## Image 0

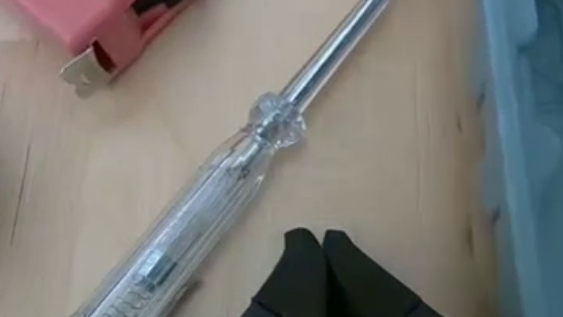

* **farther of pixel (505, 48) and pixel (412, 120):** pixel (412, 120)
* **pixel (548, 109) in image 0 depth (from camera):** 11.1 centimeters
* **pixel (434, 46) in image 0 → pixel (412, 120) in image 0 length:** 2.1 centimeters
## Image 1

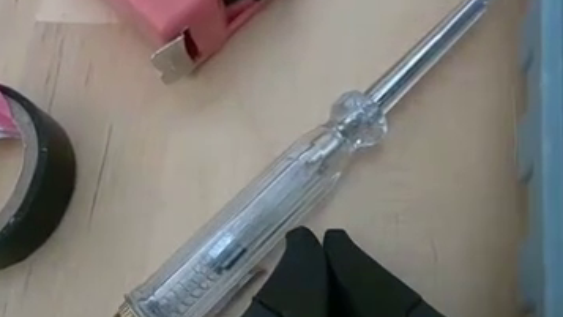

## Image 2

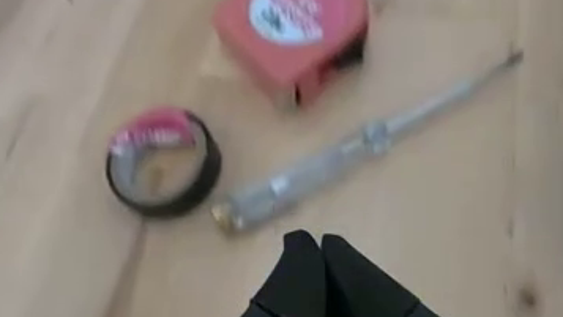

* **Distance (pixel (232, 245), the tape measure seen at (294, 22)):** 9.2 centimeters
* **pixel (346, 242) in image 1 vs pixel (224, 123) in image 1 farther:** pixel (224, 123) in image 1
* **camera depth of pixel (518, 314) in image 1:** 10.2 centimeters
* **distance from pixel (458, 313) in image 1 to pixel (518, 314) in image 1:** 1.2 centimeters
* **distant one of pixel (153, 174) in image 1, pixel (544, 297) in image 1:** pixel (153, 174) in image 1
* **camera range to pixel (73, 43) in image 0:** 11.1 centimeters
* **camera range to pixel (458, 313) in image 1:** 10.3 centimeters
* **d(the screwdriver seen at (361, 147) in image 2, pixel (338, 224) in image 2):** 3.3 centimeters
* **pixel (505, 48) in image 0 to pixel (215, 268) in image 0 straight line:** 7.3 centimeters
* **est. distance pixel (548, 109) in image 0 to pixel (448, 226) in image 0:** 3.3 centimeters
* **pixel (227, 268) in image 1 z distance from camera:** 10.4 centimeters
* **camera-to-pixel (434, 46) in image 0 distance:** 12.7 centimeters
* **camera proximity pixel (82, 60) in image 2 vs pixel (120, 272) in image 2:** pixel (120, 272) in image 2
